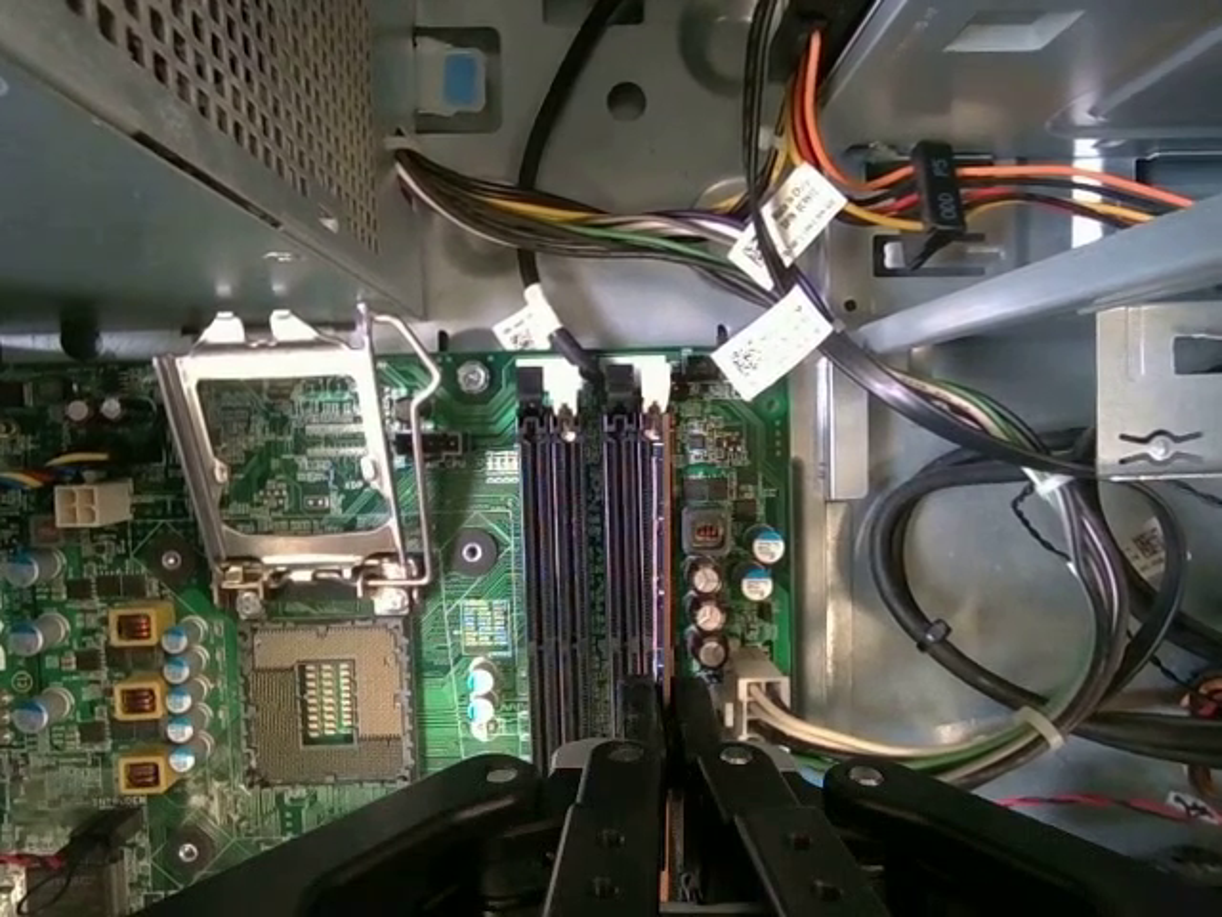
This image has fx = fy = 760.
Q1. Give the pixel coordinates of a square socket. Don't guess: give not visible if it isn't shown.
A1. (329, 694)

